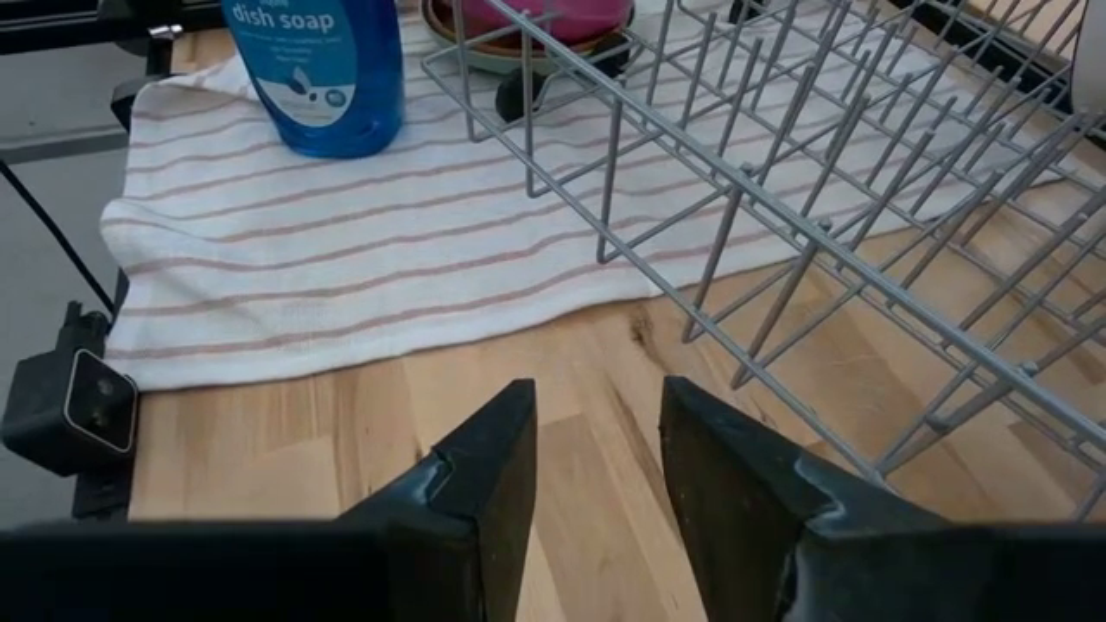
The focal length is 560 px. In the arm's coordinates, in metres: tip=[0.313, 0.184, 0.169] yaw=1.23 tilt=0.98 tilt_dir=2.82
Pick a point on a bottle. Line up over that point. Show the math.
Bottle: pixel (320, 52)
Spot straight below the gripper: (588, 574)
Error right in the picture: about -0.161 m
Error up in the picture: about 0.286 m
Picture right, in the arm's axes = (cos(yaw), sin(yaw)) = (cos(1.23), sin(1.23)) = (0.334, 0.942)
Picture up, in the arm's axes = (-sin(yaw), cos(yaw)) = (-0.942, 0.334)
Move = error right * picture right + error up * picture up = -0.161 * (0.334, 0.942) + 0.286 * (-0.942, 0.334) = (-0.323, -0.056) m
Goal = tip + move = (0.313, 0.184) + (-0.323, -0.056) = (-0.010, 0.128) m
Length of the move = sqrt((-0.323)^2 + (-0.056)^2) = 0.328 m
Lined up before the move (within 0.02 m)? 0.328 >= 0.02, so no
